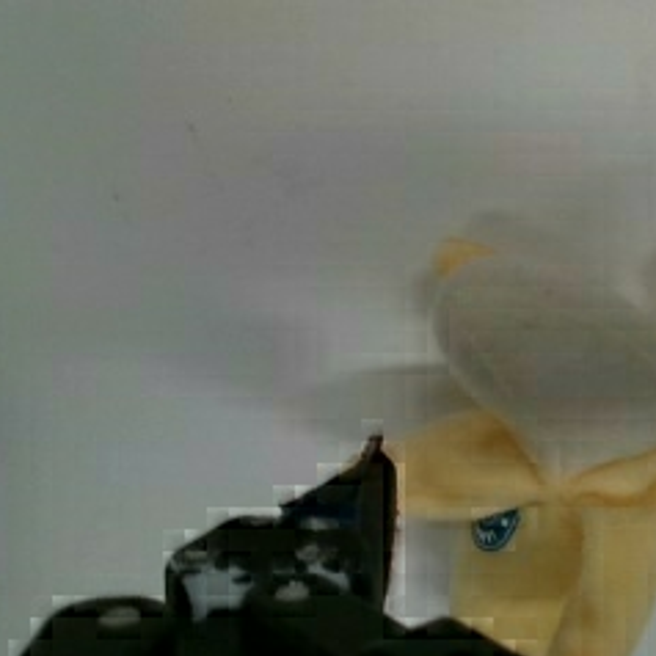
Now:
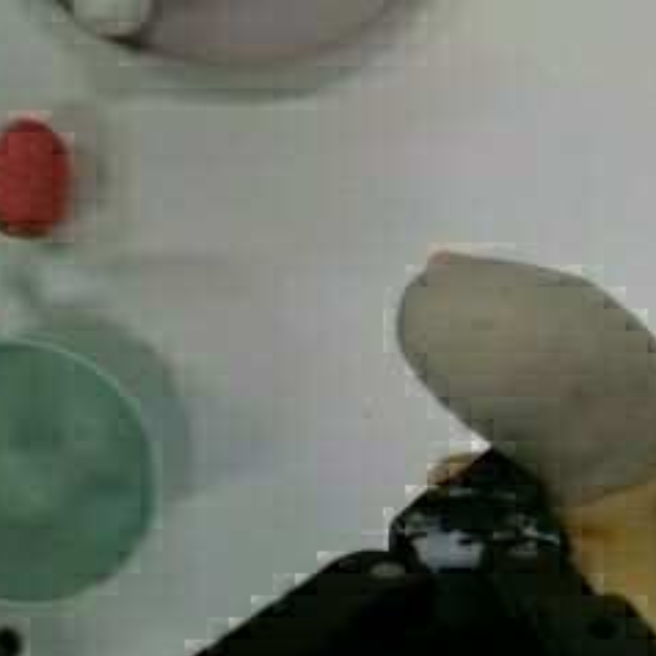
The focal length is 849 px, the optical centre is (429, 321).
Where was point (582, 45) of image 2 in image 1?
out of view
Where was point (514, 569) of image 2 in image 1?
on the gripper
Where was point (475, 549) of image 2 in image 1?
on the gripper
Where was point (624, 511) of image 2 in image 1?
moved
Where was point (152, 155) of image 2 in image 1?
out of view
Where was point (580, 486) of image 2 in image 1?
moved
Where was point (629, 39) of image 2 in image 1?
out of view
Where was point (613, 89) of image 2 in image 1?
out of view
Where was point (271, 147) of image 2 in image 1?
out of view
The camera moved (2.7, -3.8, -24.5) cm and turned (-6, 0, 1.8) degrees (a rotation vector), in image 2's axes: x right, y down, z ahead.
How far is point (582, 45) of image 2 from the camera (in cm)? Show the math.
Same point in image 1: out of view, so can't triangulate
Depth by eye ≈ 44.7 cm
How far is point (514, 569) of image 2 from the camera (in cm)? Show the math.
Same point in image 1: it moves with the camera, so can't triangulate
Depth by eye ≈ 10.7 cm
